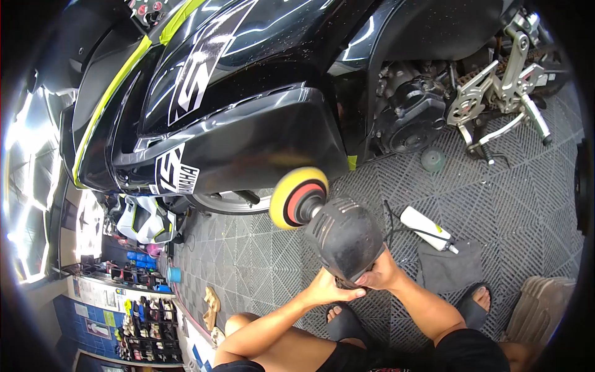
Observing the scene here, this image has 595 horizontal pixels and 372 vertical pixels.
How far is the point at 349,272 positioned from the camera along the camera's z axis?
193 mm

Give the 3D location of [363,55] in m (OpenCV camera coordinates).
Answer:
(0.063, -0.126, 0.145)

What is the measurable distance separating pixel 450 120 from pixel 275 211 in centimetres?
34.5

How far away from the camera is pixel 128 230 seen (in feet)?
5.471

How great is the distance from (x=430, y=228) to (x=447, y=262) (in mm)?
121

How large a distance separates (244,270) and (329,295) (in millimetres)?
955

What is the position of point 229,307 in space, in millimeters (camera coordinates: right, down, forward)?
(-507, 893, 1135)

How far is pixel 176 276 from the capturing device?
2.306 m

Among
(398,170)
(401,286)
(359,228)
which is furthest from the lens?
(398,170)

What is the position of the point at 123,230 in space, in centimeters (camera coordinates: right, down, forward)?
(-230.6, 58.6, 167.1)

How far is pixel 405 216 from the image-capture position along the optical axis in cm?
52.1

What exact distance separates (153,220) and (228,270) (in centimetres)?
128.3

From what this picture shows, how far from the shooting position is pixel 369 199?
2.215 ft

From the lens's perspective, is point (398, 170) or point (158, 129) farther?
point (398, 170)

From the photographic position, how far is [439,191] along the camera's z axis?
0.498 m

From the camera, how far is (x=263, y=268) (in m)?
0.970

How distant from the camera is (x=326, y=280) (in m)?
0.315

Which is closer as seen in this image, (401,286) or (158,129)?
(158,129)

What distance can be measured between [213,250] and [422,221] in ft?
5.196

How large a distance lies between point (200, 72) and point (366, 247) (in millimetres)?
246

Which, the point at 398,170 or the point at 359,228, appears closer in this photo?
the point at 359,228

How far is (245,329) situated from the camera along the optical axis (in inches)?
11.71

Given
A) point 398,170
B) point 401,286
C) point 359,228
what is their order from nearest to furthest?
point 359,228, point 401,286, point 398,170
